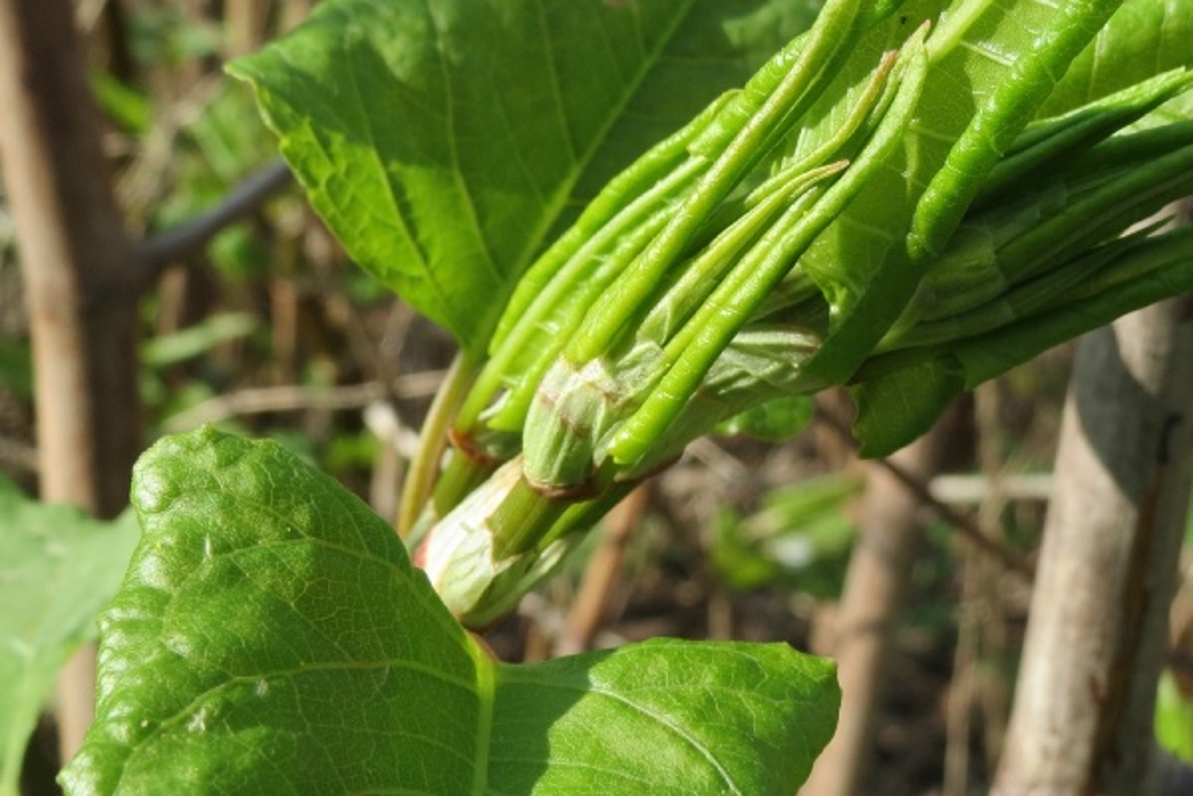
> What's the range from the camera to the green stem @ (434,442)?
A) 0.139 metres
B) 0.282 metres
B
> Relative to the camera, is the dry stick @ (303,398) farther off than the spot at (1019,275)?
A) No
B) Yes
B
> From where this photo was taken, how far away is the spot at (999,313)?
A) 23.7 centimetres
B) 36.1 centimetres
A
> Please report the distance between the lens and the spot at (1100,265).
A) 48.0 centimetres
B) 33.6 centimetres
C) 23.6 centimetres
C
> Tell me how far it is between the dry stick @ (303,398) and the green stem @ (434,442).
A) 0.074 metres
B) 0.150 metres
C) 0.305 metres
C
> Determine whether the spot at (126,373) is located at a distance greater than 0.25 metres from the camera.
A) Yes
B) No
A
